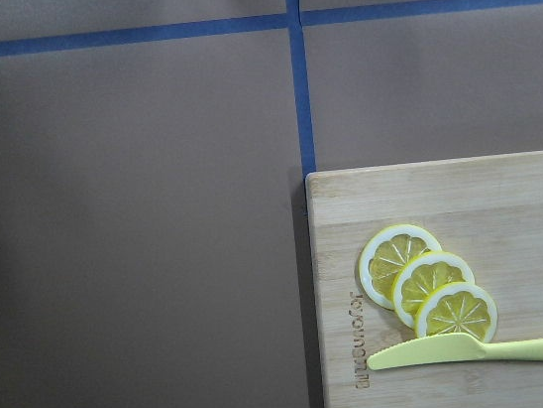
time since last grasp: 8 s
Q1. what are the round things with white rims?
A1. They look like lemon slices, possibly fake ones.

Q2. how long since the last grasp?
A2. 8 s

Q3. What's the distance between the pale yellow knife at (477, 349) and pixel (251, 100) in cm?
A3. 23.3 cm

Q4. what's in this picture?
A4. A wooden cutting board with three lemon slices and a pale yellow knife on it, on a grey surface marked with blue tape.

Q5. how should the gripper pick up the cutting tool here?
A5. By the handle, blade pointing away.

